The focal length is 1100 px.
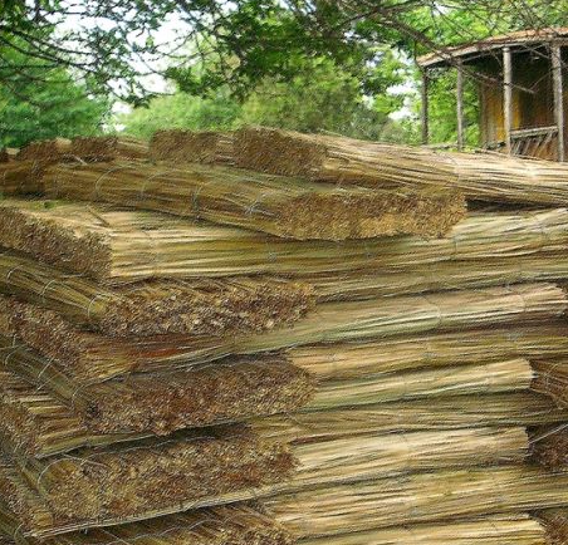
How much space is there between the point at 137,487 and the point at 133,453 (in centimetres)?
10

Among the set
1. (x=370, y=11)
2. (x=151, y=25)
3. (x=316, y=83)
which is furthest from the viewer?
(x=316, y=83)

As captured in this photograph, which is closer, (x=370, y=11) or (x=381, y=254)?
(x=381, y=254)

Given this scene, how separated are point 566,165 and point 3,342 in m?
2.16

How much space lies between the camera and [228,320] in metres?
3.13

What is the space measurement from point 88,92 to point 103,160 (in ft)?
16.0

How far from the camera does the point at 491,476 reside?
384 cm

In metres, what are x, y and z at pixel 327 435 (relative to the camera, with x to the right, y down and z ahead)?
(0.14, 0.54, 3.61)

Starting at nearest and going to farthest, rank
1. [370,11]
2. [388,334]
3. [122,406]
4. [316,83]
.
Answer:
[122,406] → [388,334] → [370,11] → [316,83]

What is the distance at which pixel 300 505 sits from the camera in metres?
3.49

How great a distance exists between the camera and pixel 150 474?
10.3 ft

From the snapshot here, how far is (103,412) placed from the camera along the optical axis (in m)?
3.07

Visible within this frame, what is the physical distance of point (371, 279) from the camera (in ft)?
11.9

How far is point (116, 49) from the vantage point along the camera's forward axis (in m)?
6.81

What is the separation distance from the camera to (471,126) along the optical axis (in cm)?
1670

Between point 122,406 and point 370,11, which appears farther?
point 370,11

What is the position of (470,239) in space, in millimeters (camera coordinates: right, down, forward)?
(639, -114, 3753)

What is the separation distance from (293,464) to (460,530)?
2.38 ft

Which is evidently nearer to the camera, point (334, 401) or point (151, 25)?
point (334, 401)

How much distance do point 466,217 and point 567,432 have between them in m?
0.89

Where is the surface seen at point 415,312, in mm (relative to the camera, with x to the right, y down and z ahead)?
(442, 134, 3691)

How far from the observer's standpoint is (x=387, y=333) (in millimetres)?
3672

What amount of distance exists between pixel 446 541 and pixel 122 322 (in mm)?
1437
